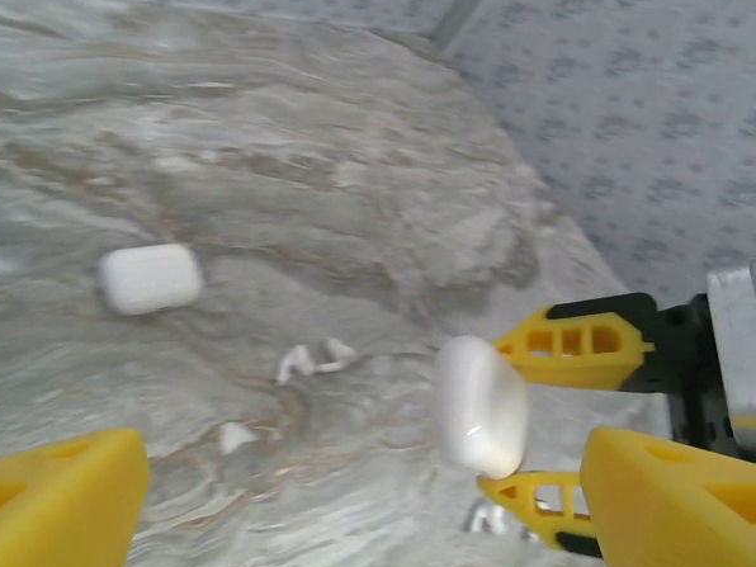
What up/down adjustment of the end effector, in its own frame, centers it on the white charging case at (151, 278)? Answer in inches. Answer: down by 2.8
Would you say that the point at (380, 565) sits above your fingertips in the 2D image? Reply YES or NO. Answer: NO.
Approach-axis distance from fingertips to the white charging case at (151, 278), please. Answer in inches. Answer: 8.2
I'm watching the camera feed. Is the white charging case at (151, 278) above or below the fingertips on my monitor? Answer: Above.
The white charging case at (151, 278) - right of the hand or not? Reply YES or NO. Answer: NO.
